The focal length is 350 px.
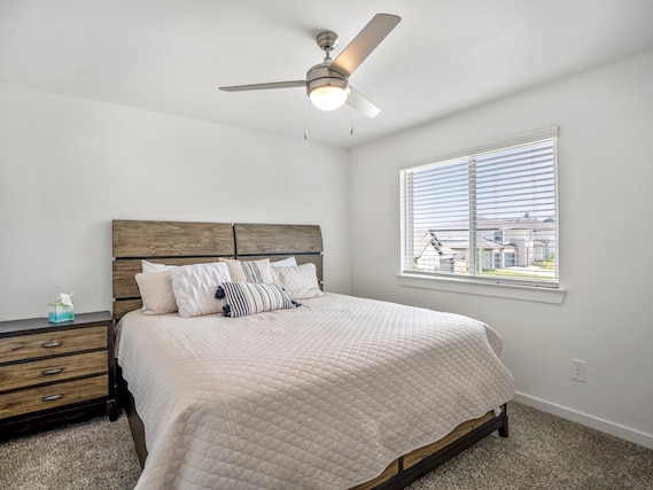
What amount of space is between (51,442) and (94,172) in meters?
1.90

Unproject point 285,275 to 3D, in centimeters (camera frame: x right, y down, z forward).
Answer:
(-38, 28, 315)

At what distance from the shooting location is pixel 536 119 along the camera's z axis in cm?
261

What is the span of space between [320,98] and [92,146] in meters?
2.02

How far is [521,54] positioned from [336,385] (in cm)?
219

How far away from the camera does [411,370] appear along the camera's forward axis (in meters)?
1.69

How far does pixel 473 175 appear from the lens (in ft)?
10.1

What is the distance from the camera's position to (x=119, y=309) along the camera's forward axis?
2734mm

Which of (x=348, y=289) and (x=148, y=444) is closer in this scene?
(x=148, y=444)

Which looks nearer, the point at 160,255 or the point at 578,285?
the point at 578,285

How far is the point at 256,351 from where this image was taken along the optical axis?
63.4 inches

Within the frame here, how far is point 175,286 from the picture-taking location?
2.53m

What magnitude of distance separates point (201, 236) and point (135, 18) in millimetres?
1774

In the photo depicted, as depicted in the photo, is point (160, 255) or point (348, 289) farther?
point (348, 289)

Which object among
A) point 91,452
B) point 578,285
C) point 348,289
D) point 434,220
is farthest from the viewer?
point 348,289

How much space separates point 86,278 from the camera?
2.70m

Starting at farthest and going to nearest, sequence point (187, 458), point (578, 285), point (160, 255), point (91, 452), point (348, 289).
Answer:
point (348, 289), point (160, 255), point (578, 285), point (91, 452), point (187, 458)

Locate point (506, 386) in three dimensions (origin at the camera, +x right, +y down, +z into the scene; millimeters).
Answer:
(1101, 864, 2146)

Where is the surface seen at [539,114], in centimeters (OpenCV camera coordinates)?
(157, -96, 259)

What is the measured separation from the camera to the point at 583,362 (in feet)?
7.88

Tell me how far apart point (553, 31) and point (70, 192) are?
337cm

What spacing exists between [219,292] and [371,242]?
6.66ft

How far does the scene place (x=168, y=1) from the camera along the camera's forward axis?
5.32 feet
